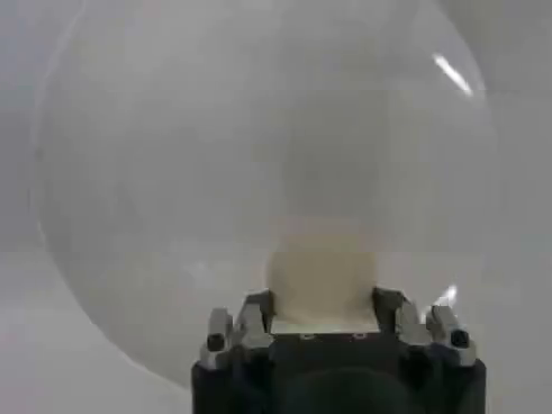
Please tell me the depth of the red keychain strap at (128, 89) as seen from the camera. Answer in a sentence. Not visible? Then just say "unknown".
unknown
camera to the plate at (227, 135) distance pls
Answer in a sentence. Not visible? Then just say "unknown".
It's roughly 25.1 cm from the lens.
